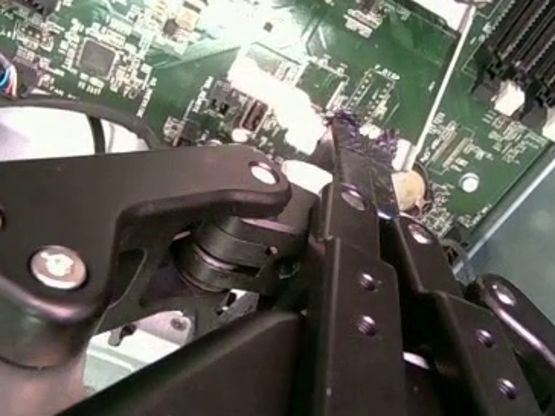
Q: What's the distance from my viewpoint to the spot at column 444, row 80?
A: 20.9 centimeters
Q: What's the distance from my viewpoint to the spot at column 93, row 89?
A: 22.5 centimeters
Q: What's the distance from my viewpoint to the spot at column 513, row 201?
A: 23.5 centimeters
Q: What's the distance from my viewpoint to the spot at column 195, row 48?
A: 21.3 centimeters
